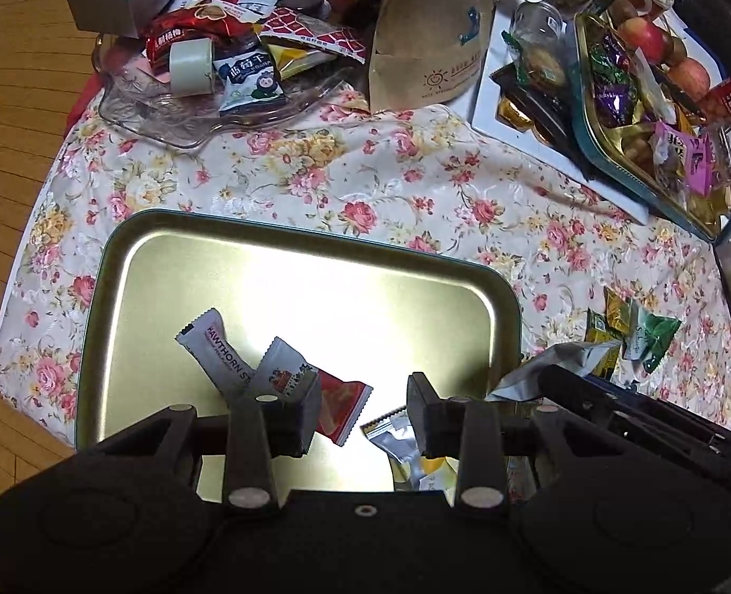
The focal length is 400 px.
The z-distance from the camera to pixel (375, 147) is 11.3 inches.
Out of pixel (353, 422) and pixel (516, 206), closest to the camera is pixel (353, 422).
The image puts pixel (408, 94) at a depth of 11.7 inches.
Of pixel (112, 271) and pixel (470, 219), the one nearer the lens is pixel (112, 271).
